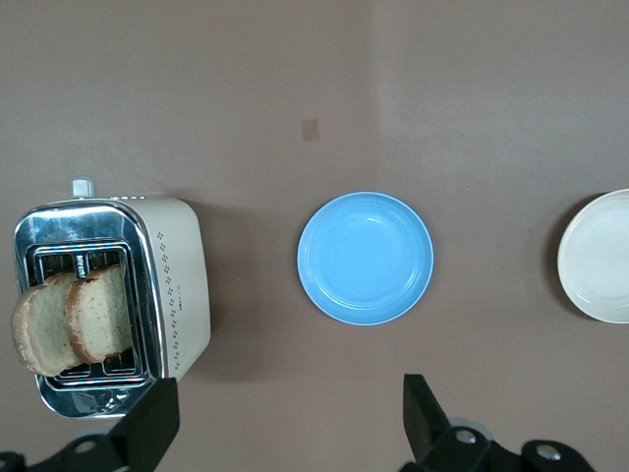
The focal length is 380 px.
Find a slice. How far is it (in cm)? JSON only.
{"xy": [37, 324], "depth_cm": 38.4}
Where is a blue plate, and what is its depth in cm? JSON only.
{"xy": [366, 258], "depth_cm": 57.1}
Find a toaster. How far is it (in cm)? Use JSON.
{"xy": [84, 233], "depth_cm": 40.2}
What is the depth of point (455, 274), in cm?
58.0
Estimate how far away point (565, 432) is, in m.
0.606
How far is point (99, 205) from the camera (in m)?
0.400
